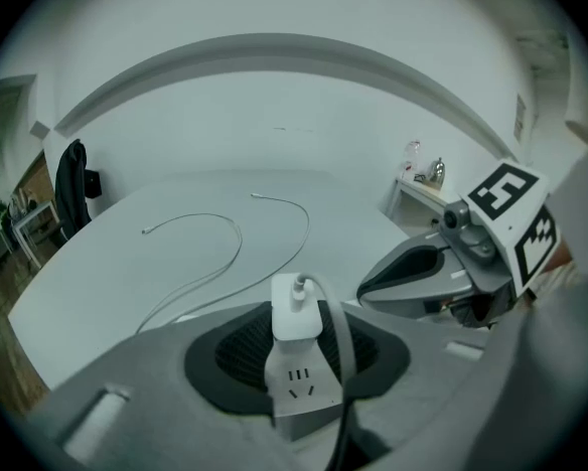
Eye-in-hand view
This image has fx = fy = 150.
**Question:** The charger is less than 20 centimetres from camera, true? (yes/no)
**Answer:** yes

